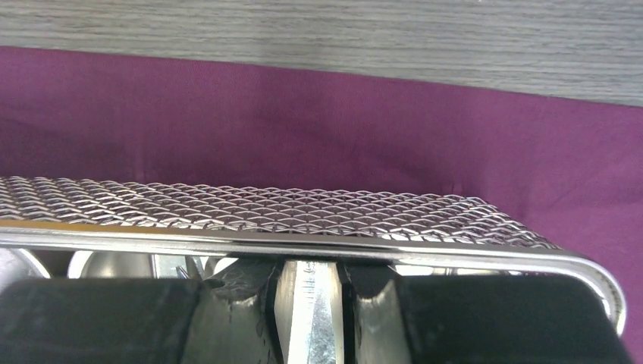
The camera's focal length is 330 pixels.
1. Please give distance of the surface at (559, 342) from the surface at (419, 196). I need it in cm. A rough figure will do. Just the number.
12
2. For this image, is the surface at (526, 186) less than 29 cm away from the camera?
yes
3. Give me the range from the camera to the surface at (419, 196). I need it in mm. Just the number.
148
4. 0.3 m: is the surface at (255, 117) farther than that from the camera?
no
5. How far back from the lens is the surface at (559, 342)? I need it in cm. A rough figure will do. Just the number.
3
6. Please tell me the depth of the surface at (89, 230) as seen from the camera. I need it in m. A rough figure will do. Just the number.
0.09
